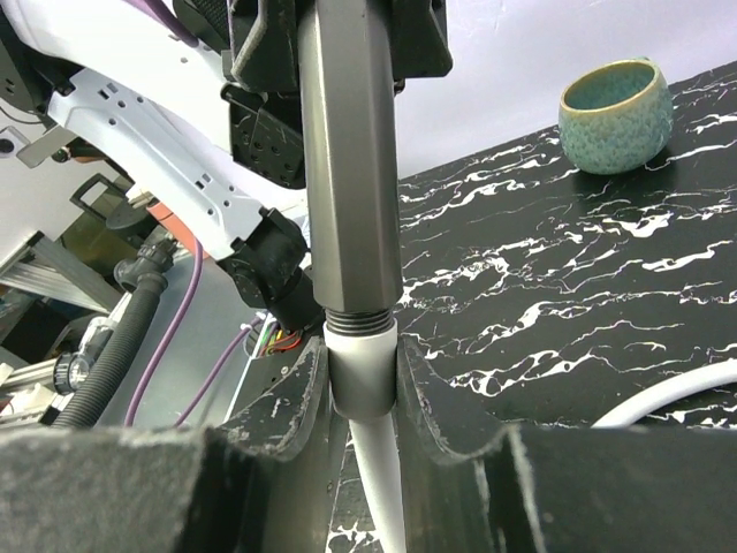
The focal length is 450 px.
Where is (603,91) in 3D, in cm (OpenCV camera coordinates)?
(25.4, -20.9, 49.1)

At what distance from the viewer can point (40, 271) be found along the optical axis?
2116 millimetres

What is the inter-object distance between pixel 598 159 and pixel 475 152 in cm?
22.2

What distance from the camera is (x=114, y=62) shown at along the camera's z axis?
31.2 cm

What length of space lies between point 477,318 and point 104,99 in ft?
1.274

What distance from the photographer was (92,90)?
37.5 centimetres

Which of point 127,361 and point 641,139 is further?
point 127,361

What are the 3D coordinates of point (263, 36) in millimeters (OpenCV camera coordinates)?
(-29, -66, 120)

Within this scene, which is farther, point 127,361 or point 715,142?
point 127,361

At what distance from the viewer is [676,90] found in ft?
1.745

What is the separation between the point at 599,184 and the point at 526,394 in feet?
0.859

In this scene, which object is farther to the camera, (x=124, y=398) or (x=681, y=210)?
(x=124, y=398)

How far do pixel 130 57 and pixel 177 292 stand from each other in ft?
1.835

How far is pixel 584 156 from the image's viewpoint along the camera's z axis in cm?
47.0

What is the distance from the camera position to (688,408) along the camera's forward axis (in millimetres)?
301

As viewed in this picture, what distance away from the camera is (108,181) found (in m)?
1.991

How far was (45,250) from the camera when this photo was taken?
6.684 ft
